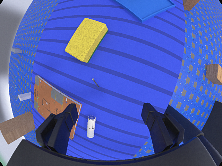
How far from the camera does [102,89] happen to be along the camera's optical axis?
0.676 feet

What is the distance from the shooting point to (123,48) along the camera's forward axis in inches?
7.36

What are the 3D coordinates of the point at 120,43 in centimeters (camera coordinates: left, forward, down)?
(-2.3, 18.7, -9.4)

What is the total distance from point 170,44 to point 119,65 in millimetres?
150

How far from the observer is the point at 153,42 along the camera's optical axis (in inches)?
6.77

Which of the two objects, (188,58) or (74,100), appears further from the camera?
(188,58)

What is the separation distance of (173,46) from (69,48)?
0.259m

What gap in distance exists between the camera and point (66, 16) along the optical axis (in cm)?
20.4

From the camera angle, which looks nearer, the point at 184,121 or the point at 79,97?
the point at 79,97

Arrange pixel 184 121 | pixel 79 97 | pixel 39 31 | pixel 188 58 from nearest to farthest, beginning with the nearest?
1. pixel 79 97
2. pixel 184 121
3. pixel 188 58
4. pixel 39 31

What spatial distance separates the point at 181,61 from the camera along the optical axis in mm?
162

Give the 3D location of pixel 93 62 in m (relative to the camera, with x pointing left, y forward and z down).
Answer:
(0.044, 0.203, -0.051)

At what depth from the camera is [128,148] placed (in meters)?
0.213

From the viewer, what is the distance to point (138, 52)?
7.16 inches

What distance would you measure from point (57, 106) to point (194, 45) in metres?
1.497

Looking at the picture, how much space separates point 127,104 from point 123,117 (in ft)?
0.125

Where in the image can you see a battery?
(91,126)

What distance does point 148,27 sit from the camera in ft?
0.554

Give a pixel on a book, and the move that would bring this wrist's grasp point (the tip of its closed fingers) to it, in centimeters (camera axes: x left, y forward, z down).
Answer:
[52, 101], offset (19.2, 11.9, 2.2)

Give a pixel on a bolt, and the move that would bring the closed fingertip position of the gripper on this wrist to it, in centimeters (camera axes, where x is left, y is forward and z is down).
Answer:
(95, 82), offset (3.7, 9.4, -4.0)

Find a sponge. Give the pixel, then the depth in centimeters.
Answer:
[86, 39], 16.6 centimeters
